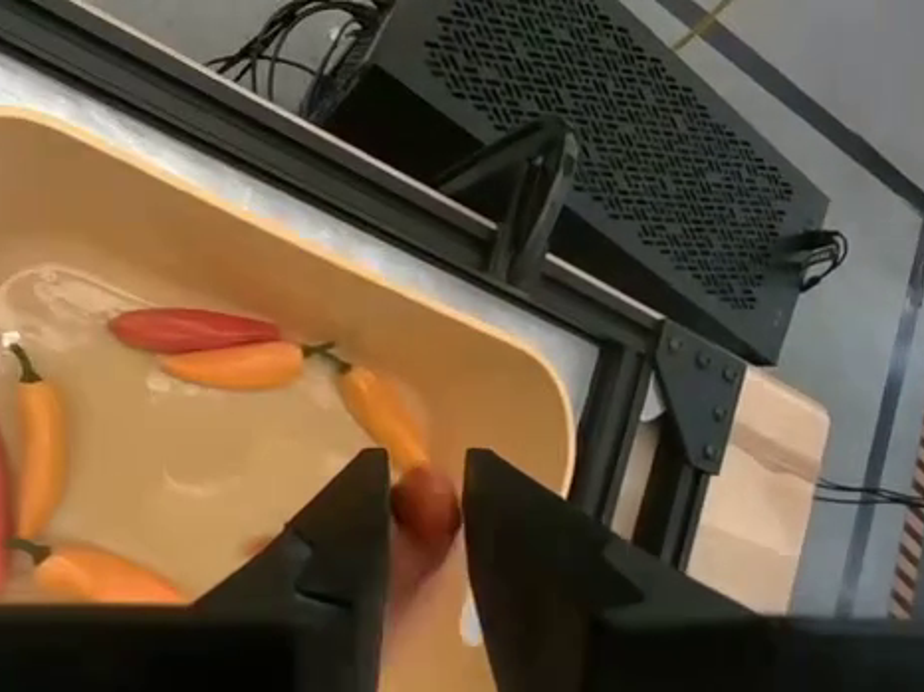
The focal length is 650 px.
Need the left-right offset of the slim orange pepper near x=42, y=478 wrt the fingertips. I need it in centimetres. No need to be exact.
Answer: 12 cm to the left to line up with the slim orange pepper near x=42, y=478.
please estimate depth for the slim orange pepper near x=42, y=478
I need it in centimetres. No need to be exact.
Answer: The camera is 21 cm from the slim orange pepper near x=42, y=478.
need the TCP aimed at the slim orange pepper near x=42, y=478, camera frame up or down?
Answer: It has to go down to point at the slim orange pepper near x=42, y=478.
